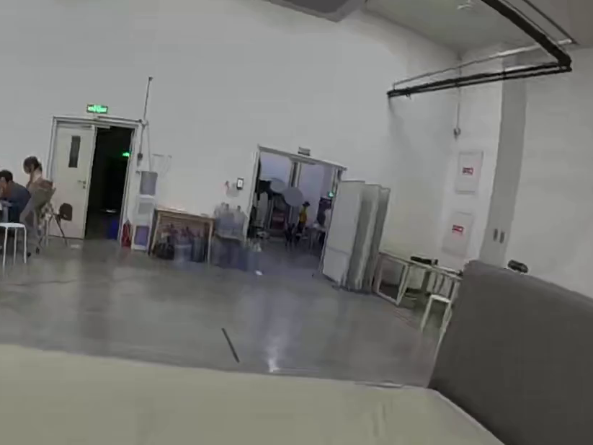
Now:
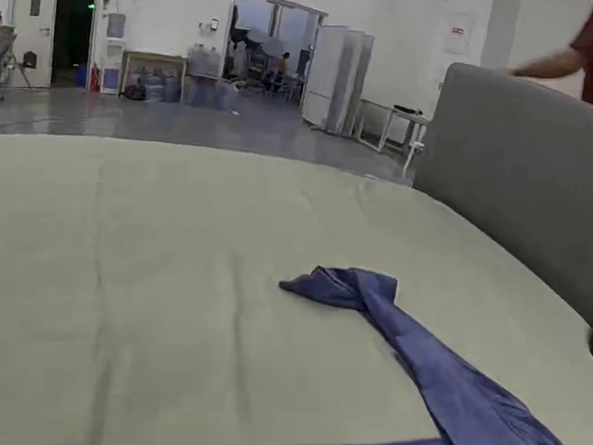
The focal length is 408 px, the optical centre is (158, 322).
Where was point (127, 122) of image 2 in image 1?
[156, 286]
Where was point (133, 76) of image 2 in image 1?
[163, 235]
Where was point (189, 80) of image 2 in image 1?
[216, 240]
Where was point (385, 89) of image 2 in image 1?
[402, 240]
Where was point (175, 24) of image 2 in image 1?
[203, 180]
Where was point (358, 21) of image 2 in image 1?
[374, 173]
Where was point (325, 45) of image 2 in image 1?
[344, 201]
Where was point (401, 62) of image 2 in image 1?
[416, 208]
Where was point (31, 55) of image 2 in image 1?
[67, 207]
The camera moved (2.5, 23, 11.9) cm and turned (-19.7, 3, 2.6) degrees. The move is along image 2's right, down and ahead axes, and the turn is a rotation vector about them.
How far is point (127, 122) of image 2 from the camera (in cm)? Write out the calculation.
Same point in image 1: (156, 286)
Lens distortion: too large to triangulate
Estimated depth ≈ 415.7 cm
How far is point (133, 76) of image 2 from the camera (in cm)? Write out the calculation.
Same point in image 1: (163, 235)
Lens distortion: too large to triangulate
Estimated depth ≈ 557.9 cm
